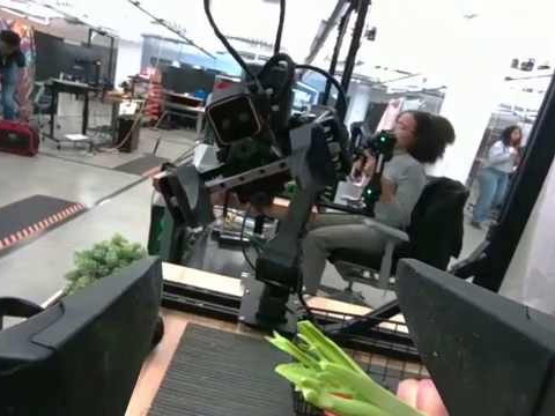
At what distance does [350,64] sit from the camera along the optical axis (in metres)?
1.657

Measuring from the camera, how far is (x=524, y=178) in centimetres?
63.1

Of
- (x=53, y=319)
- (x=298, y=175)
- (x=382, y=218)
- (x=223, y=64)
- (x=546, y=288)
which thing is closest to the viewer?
(x=53, y=319)

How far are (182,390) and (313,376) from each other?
22.7 cm

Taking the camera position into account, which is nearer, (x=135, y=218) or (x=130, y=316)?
(x=130, y=316)

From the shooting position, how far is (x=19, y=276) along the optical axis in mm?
2172

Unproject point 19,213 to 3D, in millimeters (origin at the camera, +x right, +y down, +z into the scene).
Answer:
(-2198, 43, 3018)

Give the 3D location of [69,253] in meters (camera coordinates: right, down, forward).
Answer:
(-1.485, 0.326, 2.568)

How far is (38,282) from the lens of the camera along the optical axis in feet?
7.117

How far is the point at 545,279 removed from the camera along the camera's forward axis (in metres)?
2.735

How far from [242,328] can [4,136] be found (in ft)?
17.220

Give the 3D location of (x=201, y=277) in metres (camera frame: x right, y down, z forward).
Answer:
(-0.173, 0.159, 0.839)

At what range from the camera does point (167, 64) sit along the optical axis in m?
5.125

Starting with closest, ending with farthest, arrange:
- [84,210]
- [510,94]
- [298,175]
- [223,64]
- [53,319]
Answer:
[53,319], [298,175], [84,210], [510,94], [223,64]

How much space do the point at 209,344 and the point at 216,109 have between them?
0.439 metres

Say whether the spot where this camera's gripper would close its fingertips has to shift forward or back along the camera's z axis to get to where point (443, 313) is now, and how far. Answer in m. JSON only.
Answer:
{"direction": "back", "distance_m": 0.023}

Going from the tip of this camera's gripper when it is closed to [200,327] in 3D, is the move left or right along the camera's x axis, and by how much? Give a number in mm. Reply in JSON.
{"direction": "left", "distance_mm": 145}

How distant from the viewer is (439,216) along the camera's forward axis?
78.56 inches

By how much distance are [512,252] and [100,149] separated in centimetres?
581.3

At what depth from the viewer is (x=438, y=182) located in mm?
2056

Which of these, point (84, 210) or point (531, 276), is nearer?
point (531, 276)

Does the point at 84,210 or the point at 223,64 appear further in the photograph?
the point at 223,64

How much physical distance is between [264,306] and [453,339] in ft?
2.137

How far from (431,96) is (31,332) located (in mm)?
5269

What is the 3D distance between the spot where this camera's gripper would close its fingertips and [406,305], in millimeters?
33

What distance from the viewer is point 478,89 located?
4.546 metres

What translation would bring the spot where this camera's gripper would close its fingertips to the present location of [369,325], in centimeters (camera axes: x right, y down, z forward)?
(17.0, 20.2, 60.8)
